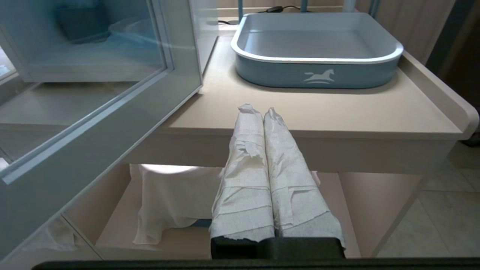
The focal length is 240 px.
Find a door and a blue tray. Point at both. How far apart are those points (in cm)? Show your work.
Door: at (93, 75), depth: about 49.8 cm
Blue tray: at (318, 48), depth: about 63.4 cm
Gap in the image plane: about 51.9 cm
Depth gap = 63.4 - 49.8 = 13.6 cm
Straight-line distance = sqrt(gap in the image plane^2 + depth gap^2) = sqrt(51.9^2 + 13.6^2) = 53.7 cm
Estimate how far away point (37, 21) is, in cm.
50.6
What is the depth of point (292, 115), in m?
0.41
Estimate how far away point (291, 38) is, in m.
0.69
